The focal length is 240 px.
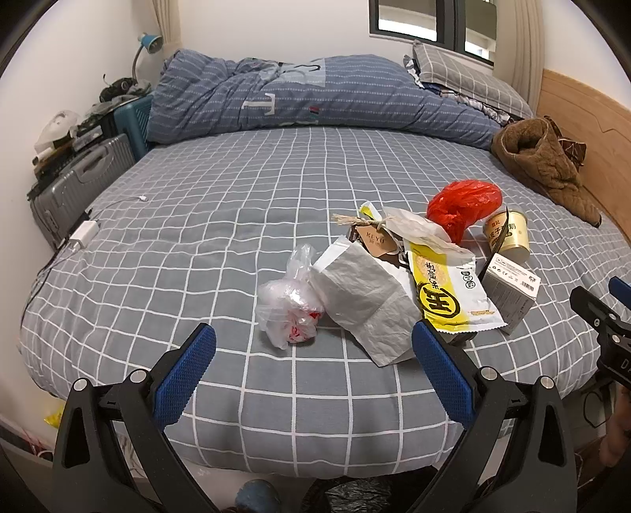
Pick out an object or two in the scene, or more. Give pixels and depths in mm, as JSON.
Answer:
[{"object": "grey white-grid bedsheet", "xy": [221, 220], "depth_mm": 376}]

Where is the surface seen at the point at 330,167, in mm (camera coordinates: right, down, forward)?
(39, -215, 538)

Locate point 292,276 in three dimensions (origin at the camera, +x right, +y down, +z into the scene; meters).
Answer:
(-0.022, 0.017, 0.242)

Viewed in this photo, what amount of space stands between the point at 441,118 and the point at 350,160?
512 millimetres

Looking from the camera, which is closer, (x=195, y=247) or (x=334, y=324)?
(x=334, y=324)

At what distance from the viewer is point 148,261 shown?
0.304 metres

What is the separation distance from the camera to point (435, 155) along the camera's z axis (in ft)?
2.151

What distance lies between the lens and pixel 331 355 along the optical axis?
0.715 ft

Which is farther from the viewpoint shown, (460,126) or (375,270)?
(460,126)

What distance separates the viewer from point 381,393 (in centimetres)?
19.0

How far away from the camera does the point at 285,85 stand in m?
0.713

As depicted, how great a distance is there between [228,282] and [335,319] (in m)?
0.141

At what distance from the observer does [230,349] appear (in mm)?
219

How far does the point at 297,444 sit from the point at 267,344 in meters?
0.102

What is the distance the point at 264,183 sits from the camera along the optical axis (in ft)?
1.571

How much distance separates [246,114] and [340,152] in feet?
1.422

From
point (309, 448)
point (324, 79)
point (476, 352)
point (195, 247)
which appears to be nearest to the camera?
point (309, 448)

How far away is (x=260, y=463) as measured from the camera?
0.164m
